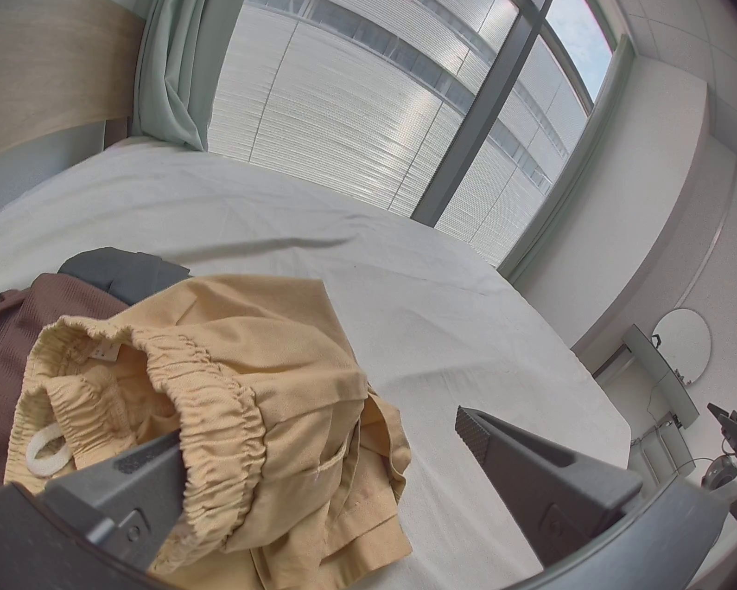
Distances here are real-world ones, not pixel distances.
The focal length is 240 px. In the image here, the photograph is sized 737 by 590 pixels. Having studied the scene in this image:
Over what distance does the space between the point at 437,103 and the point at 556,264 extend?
1.511 m

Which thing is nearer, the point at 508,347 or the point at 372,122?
the point at 508,347

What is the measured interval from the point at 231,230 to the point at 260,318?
1.141 feet

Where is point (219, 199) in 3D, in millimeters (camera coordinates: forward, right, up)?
(466, -340, 223)

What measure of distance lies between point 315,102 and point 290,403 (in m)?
1.190

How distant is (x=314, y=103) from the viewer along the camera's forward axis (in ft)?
2.817

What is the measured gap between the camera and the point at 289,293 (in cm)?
21.4

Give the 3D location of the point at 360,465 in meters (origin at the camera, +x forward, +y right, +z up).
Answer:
(0.177, -0.004, -0.145)

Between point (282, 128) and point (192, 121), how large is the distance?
1.260 ft

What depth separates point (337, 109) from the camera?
91.4cm

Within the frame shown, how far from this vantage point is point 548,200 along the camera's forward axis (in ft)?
5.194

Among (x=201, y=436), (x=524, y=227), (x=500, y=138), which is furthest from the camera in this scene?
(x=524, y=227)

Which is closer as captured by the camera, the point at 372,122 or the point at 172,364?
the point at 172,364

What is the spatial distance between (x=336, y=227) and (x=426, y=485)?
0.607 metres

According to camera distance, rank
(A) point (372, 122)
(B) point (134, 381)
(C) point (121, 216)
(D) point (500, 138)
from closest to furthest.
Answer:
(B) point (134, 381)
(C) point (121, 216)
(A) point (372, 122)
(D) point (500, 138)

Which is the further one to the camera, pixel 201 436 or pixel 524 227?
pixel 524 227

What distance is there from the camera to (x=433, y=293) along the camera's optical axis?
607 millimetres

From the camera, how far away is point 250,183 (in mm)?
648

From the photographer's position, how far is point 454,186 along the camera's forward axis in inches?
52.18

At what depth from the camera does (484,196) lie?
146.6cm

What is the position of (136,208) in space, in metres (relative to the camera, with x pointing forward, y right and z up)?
(0.296, -0.412, 0.158)

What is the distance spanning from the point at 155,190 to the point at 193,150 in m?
0.504

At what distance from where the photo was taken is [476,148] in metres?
1.200
